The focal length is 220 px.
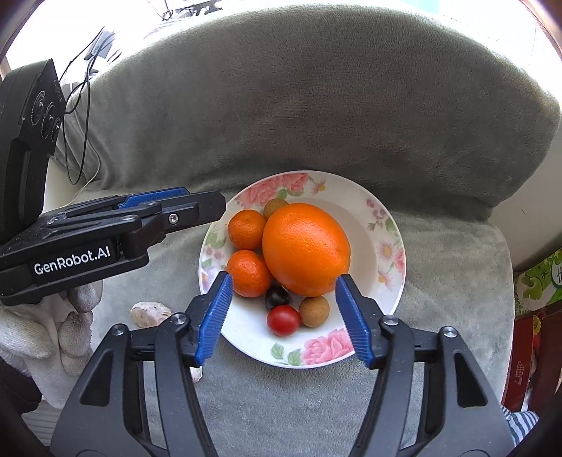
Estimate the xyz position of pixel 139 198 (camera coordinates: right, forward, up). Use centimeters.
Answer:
(-10.4, 13.3, 1.7)

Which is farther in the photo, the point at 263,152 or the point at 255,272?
the point at 263,152

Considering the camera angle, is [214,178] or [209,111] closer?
[209,111]

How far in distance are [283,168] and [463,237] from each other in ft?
0.724

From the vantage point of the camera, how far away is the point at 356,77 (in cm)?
12.4

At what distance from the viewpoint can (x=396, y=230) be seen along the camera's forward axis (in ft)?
0.557

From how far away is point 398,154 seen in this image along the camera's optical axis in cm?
17.1

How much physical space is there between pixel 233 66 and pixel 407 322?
26.1cm

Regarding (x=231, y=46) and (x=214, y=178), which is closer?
(x=231, y=46)

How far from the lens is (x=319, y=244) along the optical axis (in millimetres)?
143

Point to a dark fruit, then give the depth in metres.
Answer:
(276, 297), 0.168 metres

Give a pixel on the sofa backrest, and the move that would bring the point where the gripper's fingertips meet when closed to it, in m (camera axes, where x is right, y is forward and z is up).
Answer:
[316, 98], offset (0.026, 0.021, 0.133)

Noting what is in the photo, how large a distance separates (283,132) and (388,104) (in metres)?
0.096

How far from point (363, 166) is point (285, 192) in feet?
0.271

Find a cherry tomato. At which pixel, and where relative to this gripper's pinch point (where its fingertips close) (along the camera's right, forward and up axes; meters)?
(283,320), offset (0.000, 0.021, -0.037)

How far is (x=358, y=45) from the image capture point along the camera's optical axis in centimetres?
10.3

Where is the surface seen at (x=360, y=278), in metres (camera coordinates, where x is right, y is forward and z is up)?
(0.068, 0.174, -0.049)

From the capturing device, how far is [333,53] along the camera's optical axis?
11.4cm

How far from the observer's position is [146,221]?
0.259 ft

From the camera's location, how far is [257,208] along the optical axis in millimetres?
216

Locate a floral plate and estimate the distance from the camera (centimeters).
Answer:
[381, 225], 18.0 centimeters
